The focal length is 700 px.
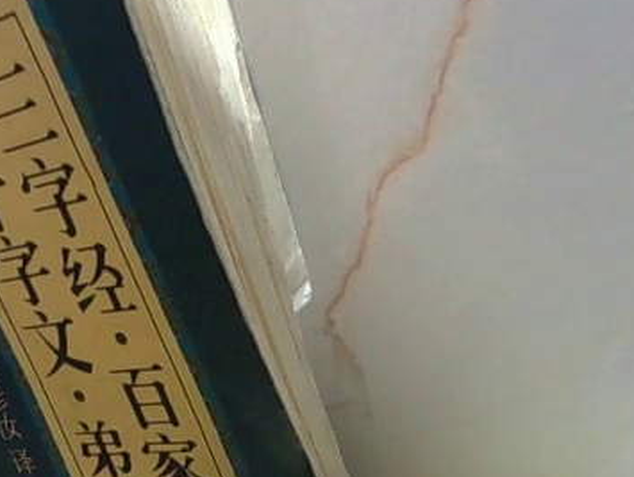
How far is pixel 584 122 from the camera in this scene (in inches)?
2.90

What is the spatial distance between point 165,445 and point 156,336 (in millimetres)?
16

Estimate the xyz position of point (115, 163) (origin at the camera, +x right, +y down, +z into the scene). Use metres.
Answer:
(-0.023, -0.009, 0.082)

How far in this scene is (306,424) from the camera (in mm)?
83

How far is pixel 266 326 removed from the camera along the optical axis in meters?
0.08

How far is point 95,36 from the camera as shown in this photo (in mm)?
78

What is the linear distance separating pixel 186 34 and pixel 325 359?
4.4 centimetres

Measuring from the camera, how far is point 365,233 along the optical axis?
0.282 ft

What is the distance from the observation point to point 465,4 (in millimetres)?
75

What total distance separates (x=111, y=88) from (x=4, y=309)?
0.120 ft

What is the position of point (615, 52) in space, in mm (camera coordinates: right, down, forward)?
(30, -18, 71)

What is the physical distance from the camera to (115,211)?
0.275 feet

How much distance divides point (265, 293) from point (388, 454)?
3.0cm

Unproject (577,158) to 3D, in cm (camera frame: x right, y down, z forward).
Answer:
(2.8, -0.8, 7.5)

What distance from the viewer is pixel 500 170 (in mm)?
78

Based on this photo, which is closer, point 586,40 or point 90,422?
point 586,40

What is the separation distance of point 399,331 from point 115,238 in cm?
3.7

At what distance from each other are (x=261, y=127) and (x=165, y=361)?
32mm

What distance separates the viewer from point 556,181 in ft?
0.25
